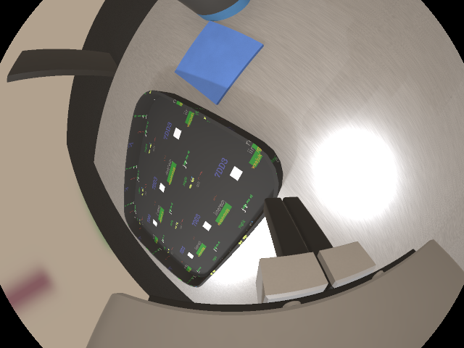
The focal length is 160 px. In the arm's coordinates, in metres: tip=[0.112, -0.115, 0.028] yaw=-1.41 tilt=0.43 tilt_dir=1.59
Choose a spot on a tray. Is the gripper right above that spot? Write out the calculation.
Tray: at (193, 184)
Spot straight below the gripper: (287, 184)
Gap right in the picture ≈ -0.104 m
Gap up in the picture ≈ -0.012 m
Picture right, in the arm's axes = (cos(yaw), sin(yaw)) = (cos(-1.41), sin(-1.41)) = (0.160, -0.987)
Picture up, in the arm's axes = (-sin(yaw), cos(yaw)) = (0.987, 0.160)
Move = gap right × picture right + gap up × picture up = -0.104 × (0.160, -0.987) + (-0.012) × (0.987, 0.160) = (-0.028, 0.101) m
Goal = tip + move = (0.112, -0.115) + (-0.028, 0.101) = (0.084, -0.014) m
Distance to move = √((-0.028)² + 0.101²) = 0.105 m
Lined up (within 0.02 m)? 0.105 ≥ 0.02, so no
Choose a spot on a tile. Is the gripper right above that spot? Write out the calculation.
Tile: at (217, 60)
Spot straight below the gripper: (287, 184)
Gap right in the picture ≈ -0.068 m
Gap up in the picture ≈ 0.123 m
Picture right, in the arm's axes = (cos(yaw), sin(yaw)) = (cos(-1.41), sin(-1.41)) = (0.160, -0.987)
Picture up, in the arm's axes = (-sin(yaw), cos(yaw)) = (0.987, 0.160)
Move = gap right × picture right + gap up × picture up = -0.068 × (0.160, -0.987) + 0.123 × (0.987, 0.160) = (0.111, 0.087) m
Goal = tip + move = (0.112, -0.115) + (0.111, 0.087) = (0.223, -0.028) m
Distance to move = √(0.111² + 0.087²) = 0.141 m
Lined up (within 0.02 m)? 0.141 ≥ 0.02, so no
